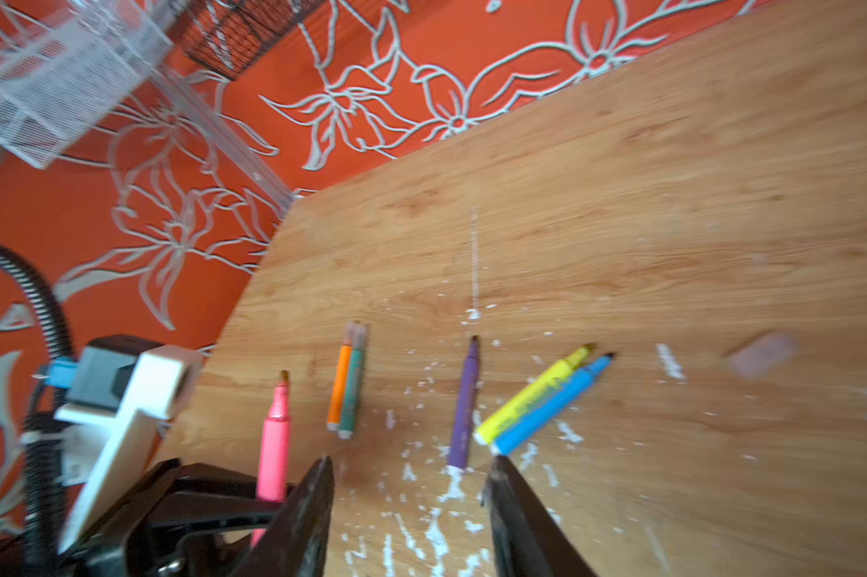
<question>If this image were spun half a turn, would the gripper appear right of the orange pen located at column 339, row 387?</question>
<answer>No.</answer>
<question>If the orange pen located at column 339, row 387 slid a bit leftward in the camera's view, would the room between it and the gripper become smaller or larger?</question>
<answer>Larger.</answer>
